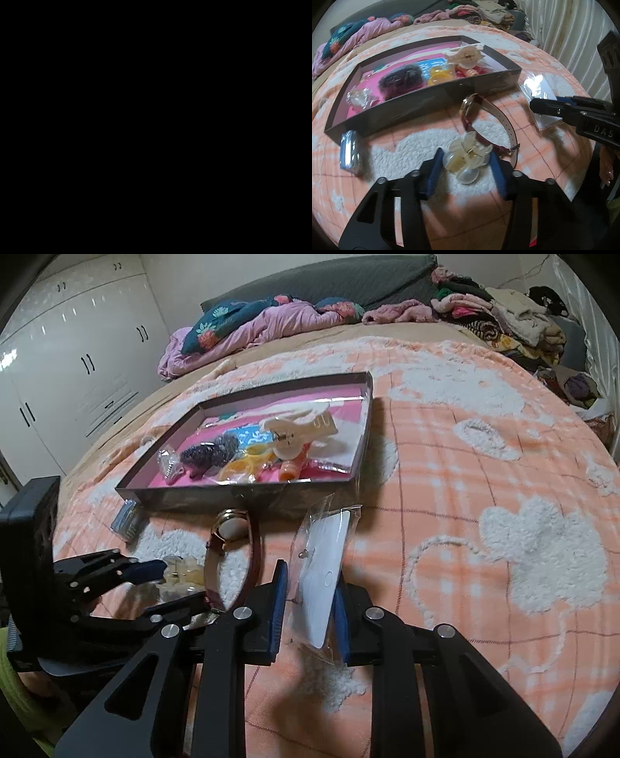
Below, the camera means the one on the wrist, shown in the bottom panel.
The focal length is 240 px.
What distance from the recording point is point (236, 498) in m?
0.175

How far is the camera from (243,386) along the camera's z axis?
46.6 cm

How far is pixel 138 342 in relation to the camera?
5.278 feet

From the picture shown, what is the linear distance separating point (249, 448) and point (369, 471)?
0.125m

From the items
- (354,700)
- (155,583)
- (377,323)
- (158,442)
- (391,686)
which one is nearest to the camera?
(391,686)

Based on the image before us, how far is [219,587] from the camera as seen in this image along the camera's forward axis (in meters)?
0.162

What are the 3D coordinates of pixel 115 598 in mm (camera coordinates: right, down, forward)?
(-200, 93, 174)

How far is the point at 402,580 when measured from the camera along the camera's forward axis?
0.420 ft

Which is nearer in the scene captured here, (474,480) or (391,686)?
(391,686)

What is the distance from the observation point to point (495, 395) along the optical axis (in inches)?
9.52

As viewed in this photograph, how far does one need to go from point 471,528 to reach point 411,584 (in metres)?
0.059

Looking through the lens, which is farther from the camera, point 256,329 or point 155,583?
point 256,329

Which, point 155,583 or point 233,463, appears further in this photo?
point 233,463

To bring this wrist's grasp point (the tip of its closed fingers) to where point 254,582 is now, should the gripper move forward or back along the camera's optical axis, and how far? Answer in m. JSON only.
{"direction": "forward", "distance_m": 0.026}

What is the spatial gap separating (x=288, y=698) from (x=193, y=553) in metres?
0.145

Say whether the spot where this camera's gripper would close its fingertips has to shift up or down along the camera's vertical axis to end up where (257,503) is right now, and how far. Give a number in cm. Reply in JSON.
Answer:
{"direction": "up", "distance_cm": 4.0}

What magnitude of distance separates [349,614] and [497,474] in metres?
0.179

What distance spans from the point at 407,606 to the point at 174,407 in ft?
2.449

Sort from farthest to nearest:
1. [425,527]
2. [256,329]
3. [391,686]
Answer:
1. [256,329]
2. [425,527]
3. [391,686]

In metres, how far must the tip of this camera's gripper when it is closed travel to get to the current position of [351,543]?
0.040

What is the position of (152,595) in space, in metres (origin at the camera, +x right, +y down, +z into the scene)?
(-0.139, 0.077, 0.168)

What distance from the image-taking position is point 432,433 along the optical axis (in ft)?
0.680

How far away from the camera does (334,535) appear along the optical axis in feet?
0.385

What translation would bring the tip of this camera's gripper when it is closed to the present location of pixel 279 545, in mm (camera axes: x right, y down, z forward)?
(-22, -10, 44)

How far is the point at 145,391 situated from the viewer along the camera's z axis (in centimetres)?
191.3

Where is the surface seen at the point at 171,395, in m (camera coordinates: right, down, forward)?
(-0.620, -0.513, 0.859)

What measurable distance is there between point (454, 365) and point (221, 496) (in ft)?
1.620
